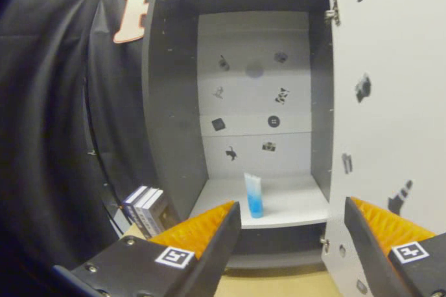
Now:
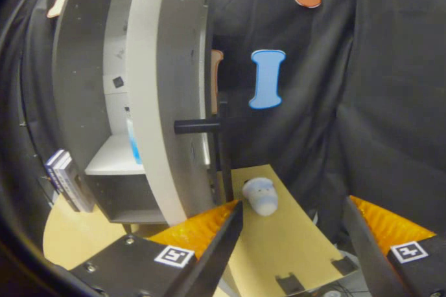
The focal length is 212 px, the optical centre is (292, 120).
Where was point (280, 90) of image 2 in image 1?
hidden
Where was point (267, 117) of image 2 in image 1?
hidden
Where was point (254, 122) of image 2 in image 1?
hidden
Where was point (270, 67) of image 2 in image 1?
hidden
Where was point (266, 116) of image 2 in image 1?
hidden
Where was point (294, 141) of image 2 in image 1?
hidden
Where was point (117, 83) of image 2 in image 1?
[217, 126]
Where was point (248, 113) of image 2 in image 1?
hidden
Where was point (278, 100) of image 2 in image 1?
hidden
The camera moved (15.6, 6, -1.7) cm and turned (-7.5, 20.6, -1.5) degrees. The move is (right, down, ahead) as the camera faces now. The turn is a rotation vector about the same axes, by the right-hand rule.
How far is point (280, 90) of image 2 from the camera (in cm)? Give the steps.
Same point in image 1: hidden, so can't triangulate
Depth ≈ 99.1 cm
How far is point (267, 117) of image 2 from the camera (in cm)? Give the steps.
Same point in image 1: hidden, so can't triangulate
Depth ≈ 102.5 cm
